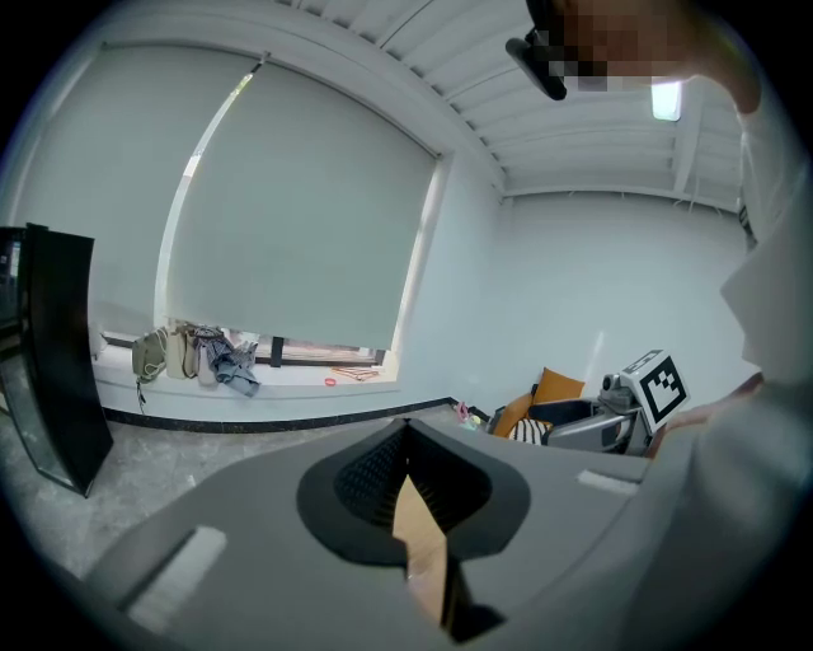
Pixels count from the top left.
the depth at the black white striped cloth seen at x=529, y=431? 118.4 centimetres
